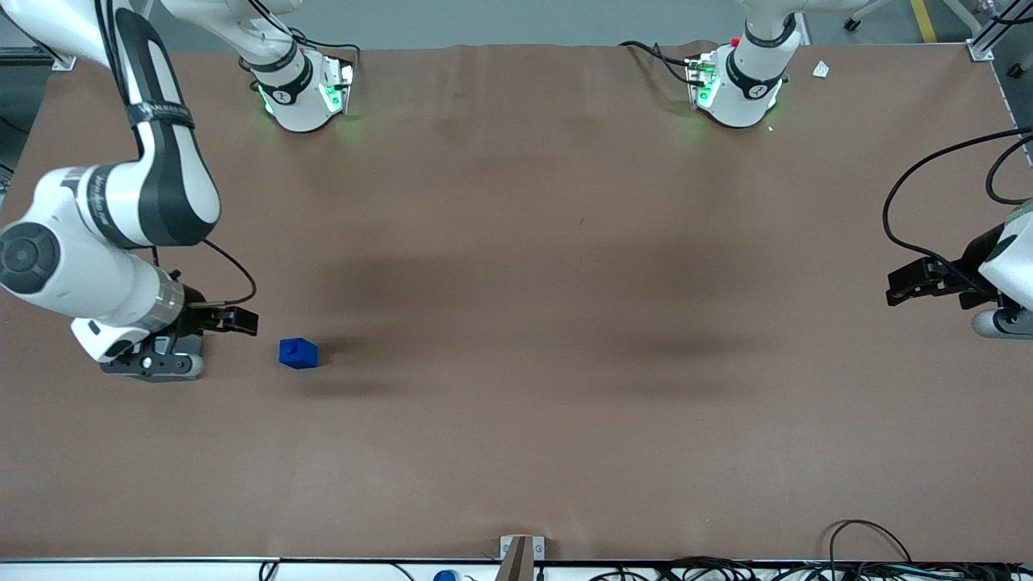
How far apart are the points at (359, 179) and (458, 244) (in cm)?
29.5
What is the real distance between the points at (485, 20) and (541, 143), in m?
1.542
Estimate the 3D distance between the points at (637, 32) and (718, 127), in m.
1.431
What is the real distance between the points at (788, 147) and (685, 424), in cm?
70.7
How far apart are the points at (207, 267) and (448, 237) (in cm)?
53.4
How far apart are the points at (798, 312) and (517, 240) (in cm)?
61.0
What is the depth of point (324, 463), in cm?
102.4
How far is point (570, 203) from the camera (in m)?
1.215
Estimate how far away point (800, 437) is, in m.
1.022
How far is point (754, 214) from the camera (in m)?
1.195
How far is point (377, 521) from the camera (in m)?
0.985
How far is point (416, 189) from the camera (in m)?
1.236
